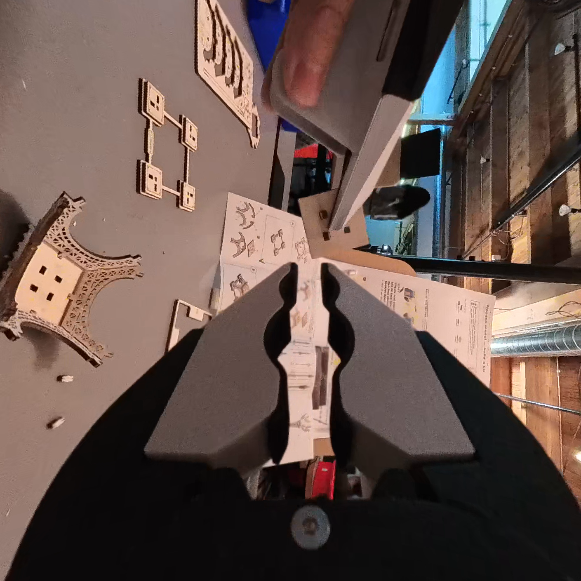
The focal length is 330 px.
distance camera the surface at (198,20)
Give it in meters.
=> 0.332m
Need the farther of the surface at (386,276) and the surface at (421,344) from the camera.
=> the surface at (386,276)
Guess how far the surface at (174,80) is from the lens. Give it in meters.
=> 0.304m
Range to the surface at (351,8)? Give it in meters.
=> 0.124m
